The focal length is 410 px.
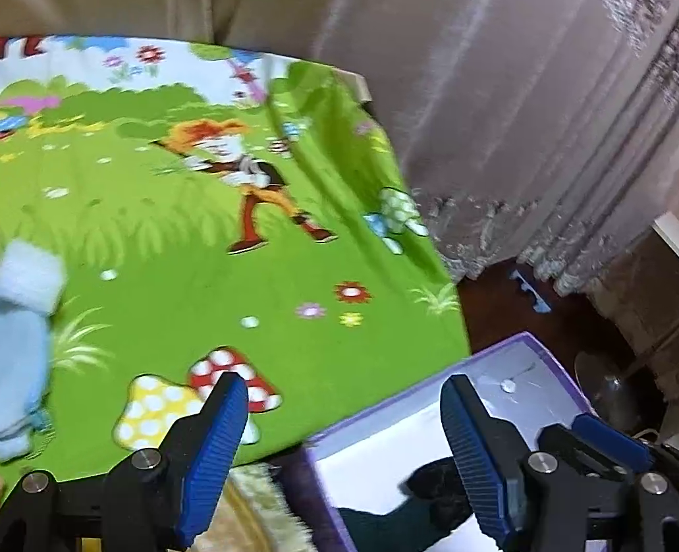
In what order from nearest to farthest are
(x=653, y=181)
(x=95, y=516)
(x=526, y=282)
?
1. (x=95, y=516)
2. (x=653, y=181)
3. (x=526, y=282)

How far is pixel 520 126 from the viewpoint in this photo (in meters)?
0.86

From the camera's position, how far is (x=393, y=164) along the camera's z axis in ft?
1.50

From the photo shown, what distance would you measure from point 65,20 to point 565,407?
85.5cm

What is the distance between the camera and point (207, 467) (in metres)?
0.08

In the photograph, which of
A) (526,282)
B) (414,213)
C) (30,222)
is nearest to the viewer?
(30,222)

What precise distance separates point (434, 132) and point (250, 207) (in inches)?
21.98

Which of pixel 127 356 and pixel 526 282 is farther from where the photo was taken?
pixel 526 282

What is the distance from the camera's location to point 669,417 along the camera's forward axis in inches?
50.36

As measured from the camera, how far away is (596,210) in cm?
141.5

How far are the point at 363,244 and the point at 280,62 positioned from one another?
36.5 centimetres

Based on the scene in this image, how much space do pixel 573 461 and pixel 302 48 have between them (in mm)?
713

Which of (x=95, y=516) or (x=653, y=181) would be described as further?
(x=653, y=181)

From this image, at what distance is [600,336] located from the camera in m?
1.65

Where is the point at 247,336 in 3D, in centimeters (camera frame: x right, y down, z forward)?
(-6.9, 4.6, 29.8)

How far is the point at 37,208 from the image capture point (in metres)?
0.30

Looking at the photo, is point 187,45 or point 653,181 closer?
point 187,45

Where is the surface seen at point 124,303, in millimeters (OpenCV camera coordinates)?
(-160, 21, 273)

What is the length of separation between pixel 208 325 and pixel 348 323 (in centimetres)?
11.8

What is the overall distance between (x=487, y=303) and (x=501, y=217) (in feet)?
1.70

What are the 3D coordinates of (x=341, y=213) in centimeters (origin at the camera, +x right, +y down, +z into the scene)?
(0.2, -6.9, 44.9)

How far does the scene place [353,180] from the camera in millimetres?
477

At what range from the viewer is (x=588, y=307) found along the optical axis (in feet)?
5.61
